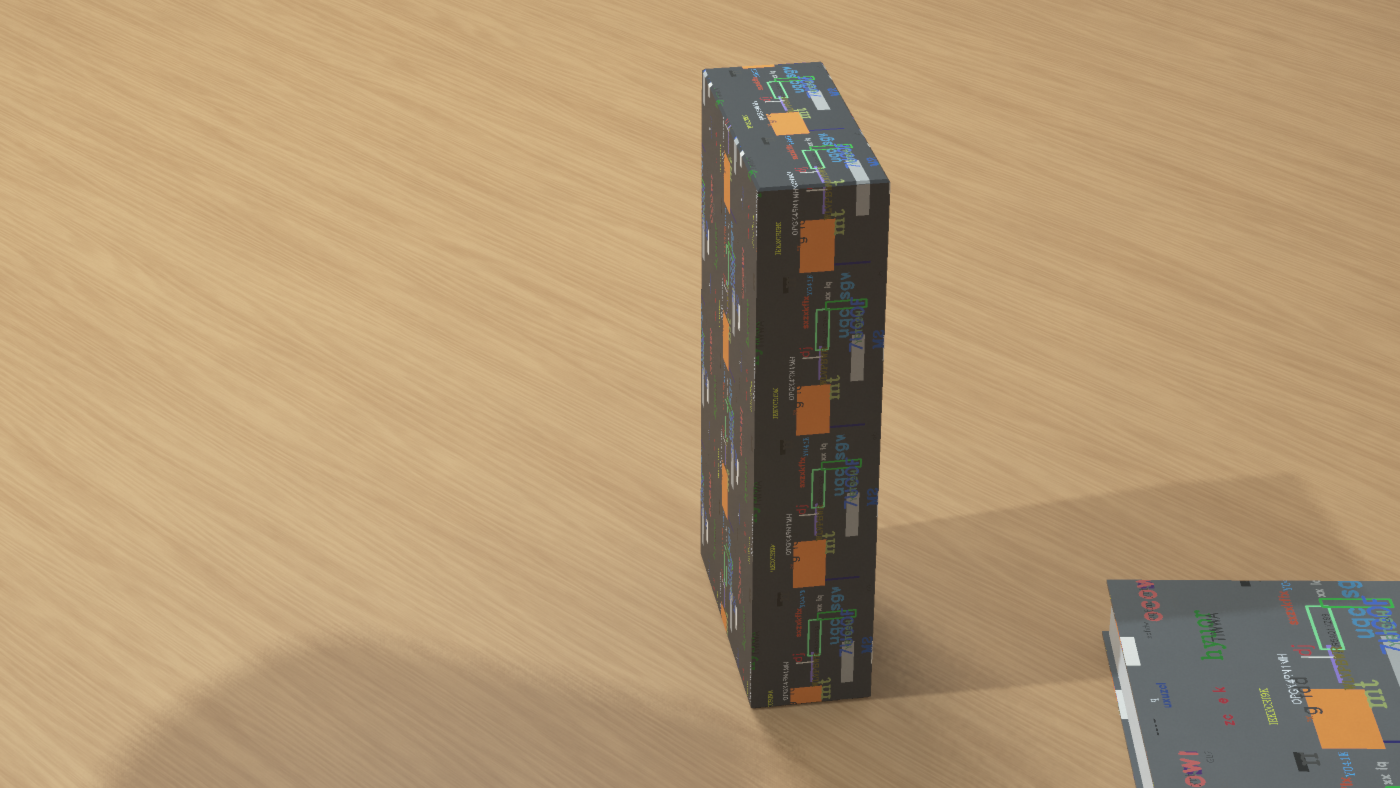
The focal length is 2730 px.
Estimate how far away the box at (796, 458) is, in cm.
82.8
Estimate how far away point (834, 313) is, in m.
0.772
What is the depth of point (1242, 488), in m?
0.950
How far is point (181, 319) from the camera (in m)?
1.062
